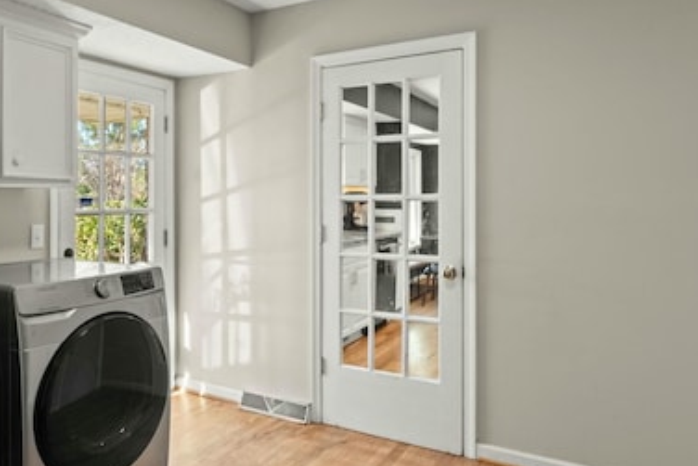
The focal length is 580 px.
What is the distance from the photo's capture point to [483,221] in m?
2.87

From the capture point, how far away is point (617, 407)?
8.75 feet

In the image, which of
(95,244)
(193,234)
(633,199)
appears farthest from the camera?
(193,234)

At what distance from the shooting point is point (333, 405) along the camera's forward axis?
10.7ft

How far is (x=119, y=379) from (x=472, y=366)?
65.4 inches

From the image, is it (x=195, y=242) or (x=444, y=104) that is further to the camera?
(x=195, y=242)

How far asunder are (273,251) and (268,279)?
0.57 feet

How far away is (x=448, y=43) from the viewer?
113 inches

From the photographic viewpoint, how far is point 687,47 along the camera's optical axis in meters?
2.50

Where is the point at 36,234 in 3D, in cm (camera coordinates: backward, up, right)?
(-260, -1, -151)

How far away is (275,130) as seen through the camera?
332 cm

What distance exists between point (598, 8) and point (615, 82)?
13.1 inches

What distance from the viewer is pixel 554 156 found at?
2.73 metres

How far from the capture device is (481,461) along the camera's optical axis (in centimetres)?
289

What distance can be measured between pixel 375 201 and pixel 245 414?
57.7 inches

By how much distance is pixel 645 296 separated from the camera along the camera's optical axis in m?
2.61

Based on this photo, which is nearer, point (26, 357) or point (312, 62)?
point (26, 357)

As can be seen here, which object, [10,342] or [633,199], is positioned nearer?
[10,342]

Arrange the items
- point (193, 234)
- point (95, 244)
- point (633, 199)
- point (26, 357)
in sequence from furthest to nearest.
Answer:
point (193, 234), point (95, 244), point (633, 199), point (26, 357)

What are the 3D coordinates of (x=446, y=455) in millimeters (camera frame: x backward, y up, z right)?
(-2931, -1083, 456)

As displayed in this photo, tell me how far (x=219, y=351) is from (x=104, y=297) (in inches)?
66.9

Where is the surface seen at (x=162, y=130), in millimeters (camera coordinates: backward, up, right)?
(-3525, 651, -1192)

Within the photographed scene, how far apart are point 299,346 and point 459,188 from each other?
1272 millimetres
